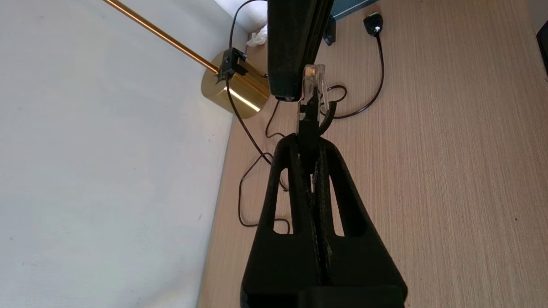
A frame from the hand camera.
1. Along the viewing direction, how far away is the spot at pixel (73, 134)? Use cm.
46.0 centimeters
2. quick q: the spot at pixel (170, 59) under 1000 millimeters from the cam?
yes
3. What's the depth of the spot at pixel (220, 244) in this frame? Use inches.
23.0 inches
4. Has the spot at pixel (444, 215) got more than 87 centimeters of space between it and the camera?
no
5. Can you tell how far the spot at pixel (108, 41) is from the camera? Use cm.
52.8 centimeters
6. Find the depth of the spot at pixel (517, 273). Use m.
0.292 meters
